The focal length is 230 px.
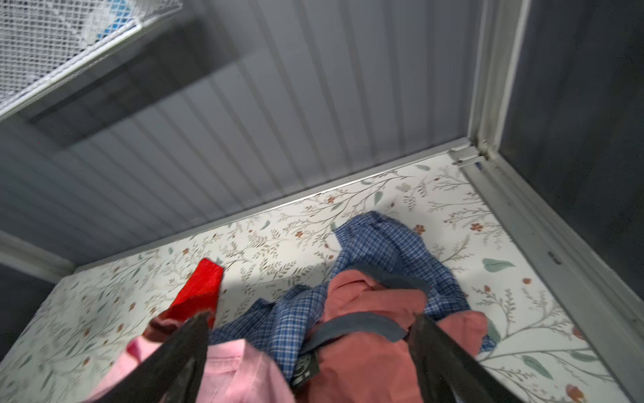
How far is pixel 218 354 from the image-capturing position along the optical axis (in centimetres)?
21.5

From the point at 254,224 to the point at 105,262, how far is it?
0.518m

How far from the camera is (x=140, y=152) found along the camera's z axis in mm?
455

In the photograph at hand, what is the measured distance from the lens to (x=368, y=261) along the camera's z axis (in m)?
0.287

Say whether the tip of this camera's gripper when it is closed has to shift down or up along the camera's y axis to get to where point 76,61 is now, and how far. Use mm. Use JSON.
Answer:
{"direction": "up", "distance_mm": 178}

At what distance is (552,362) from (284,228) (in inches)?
15.26

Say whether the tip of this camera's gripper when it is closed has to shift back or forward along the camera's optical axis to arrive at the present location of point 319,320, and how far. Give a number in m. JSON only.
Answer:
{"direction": "forward", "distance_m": 0.156}

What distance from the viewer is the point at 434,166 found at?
414mm

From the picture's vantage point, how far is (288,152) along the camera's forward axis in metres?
0.468

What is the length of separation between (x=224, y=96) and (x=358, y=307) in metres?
0.364

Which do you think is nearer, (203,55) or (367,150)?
(203,55)

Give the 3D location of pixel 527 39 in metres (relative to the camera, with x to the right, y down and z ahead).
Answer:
(0.291, -0.196, 0.301)

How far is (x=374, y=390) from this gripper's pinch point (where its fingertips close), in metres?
0.168

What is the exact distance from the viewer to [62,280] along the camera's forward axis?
2.210 ft

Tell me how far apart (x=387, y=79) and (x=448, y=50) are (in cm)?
9.5

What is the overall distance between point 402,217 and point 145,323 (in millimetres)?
528

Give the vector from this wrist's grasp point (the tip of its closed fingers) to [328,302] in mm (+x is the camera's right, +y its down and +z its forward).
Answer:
(22, 62, 161)

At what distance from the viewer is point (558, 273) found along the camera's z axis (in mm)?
268

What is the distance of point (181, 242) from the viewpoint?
0.567 metres

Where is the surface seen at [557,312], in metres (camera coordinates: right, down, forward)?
(0.262, 0.114, 0.239)

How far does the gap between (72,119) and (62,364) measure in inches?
18.45

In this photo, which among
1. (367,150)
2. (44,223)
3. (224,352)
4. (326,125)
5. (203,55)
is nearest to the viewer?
(224,352)

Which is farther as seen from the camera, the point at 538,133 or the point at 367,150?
the point at 367,150

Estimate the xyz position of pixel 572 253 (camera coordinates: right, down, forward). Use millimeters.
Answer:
(334, 68, 288)

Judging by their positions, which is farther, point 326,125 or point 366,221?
point 326,125

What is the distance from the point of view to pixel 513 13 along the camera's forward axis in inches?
11.74

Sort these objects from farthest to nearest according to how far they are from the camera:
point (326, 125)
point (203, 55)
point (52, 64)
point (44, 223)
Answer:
point (44, 223) → point (326, 125) → point (203, 55) → point (52, 64)
